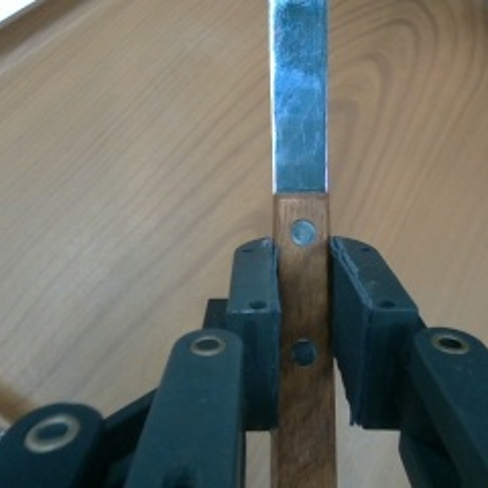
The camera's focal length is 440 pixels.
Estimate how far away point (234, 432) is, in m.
0.05
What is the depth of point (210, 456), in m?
0.05
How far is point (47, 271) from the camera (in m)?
0.17
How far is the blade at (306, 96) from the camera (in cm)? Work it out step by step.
Actual size ≈ 1.2 cm
Opposite edges: (273, 96), (326, 96)
Size in the image = 326 - 273 = 53 px
Depth = focal length · actual size / size in the image = 440 · 1.2 / 53 = 10.0 cm
